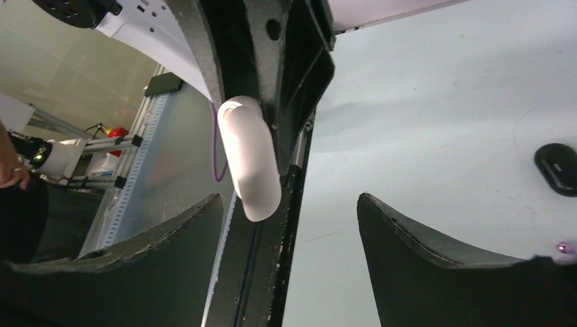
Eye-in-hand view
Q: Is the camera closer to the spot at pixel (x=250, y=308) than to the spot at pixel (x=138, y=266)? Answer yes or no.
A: No.
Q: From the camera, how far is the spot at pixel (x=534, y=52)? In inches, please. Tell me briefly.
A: Depth: 16.4 inches.
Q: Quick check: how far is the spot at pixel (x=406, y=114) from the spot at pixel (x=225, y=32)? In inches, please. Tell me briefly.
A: It comes to 15.1 inches.
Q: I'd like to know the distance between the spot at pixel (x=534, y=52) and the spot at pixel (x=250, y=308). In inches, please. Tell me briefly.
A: I'd say 22.4 inches.
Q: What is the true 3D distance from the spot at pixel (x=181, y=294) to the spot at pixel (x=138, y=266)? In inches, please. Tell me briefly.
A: About 1.2 inches.
